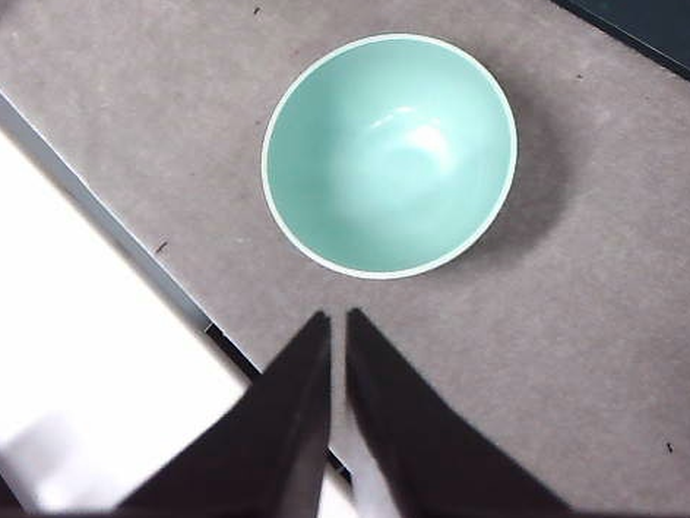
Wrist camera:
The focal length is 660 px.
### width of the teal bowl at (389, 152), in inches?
Best guess: 4.6 inches.

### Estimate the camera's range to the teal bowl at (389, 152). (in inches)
14.1 inches or so.

